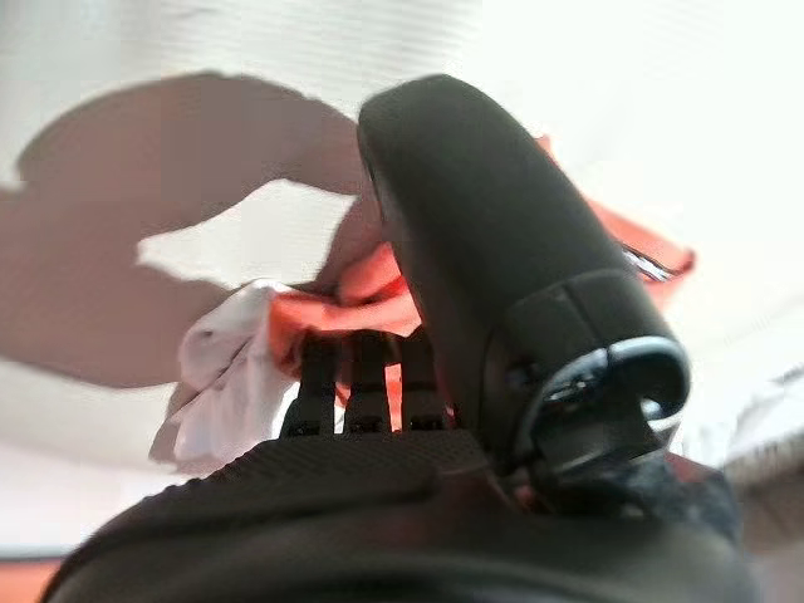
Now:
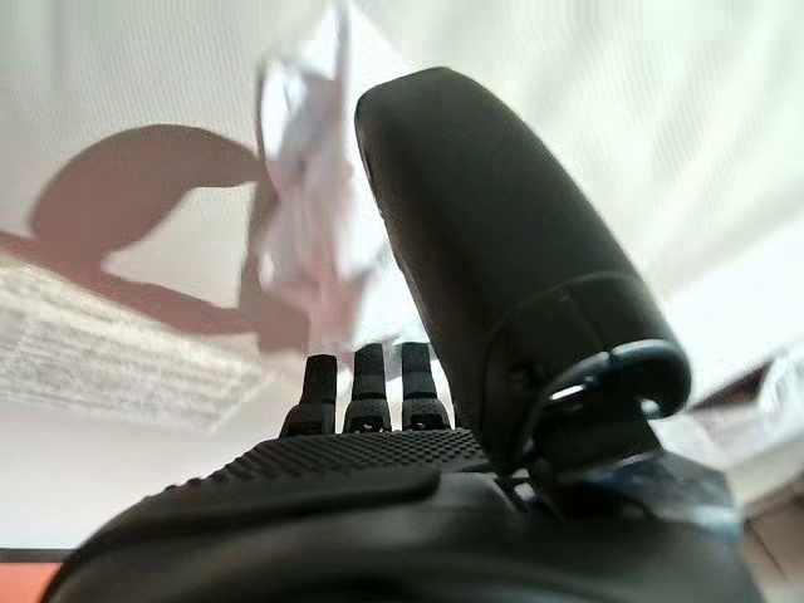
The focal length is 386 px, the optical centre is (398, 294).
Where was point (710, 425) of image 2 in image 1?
hidden
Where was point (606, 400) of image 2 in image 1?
on the gripper
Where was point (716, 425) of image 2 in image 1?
hidden
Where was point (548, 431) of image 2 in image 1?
on the gripper
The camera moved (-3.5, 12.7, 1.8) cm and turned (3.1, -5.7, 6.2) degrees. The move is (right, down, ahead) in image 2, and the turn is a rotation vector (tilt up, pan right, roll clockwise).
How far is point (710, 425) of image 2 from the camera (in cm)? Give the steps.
Match in image 1: hidden, so can't triangulate
Estimated depth ≈ 73.7 cm
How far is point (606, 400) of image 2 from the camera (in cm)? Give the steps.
Match in image 1: it moves with the camera, so can't triangulate
Estimated depth ≈ 5.0 cm
